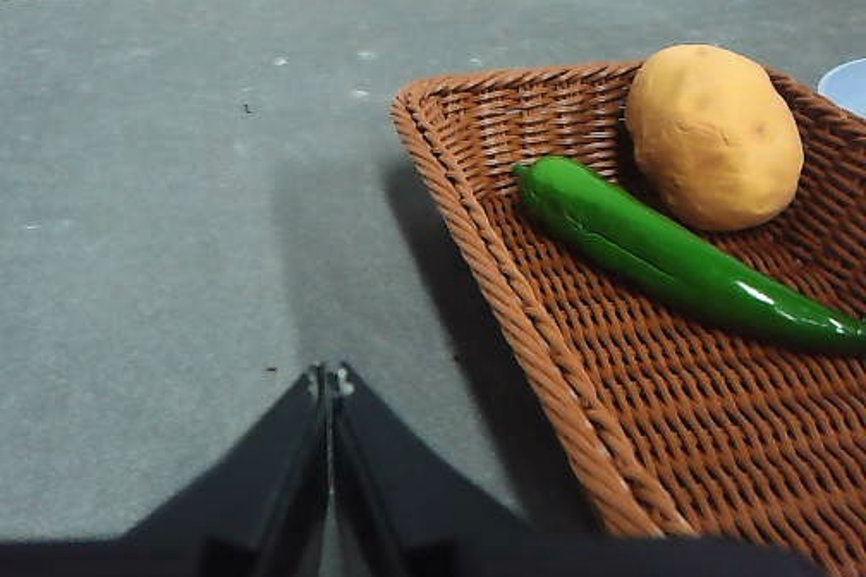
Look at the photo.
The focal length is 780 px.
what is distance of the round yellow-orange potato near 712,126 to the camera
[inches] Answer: 13.1 in.
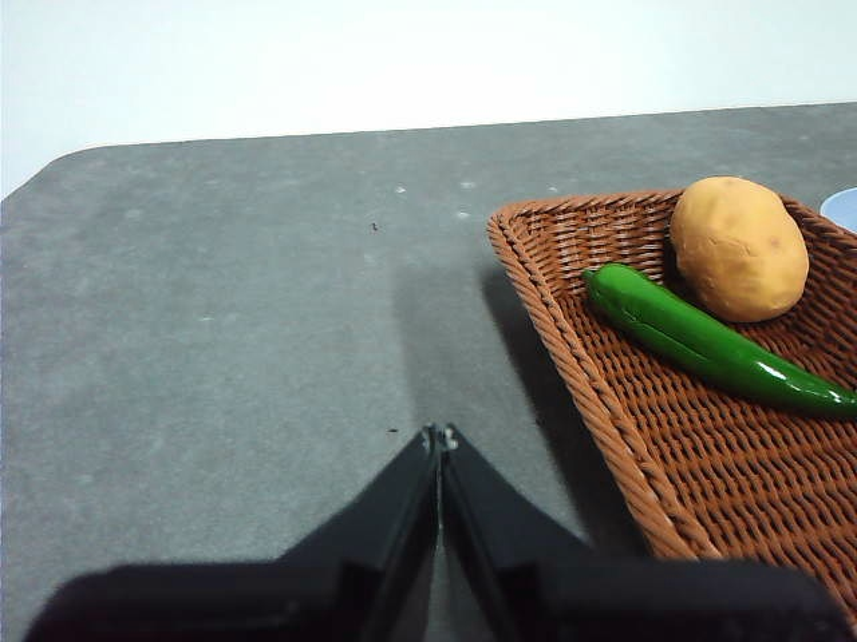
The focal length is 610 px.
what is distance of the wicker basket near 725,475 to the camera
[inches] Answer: 10.3 in.
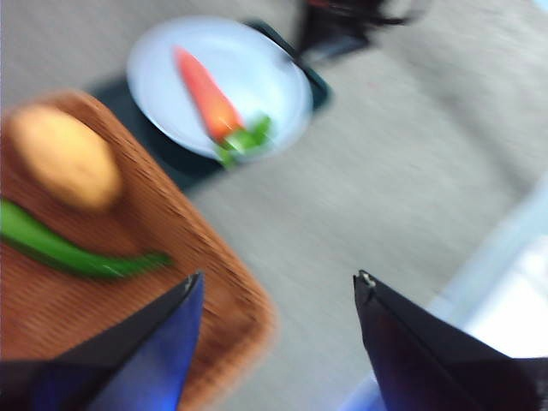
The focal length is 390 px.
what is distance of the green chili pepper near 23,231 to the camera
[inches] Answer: 13.1 in.
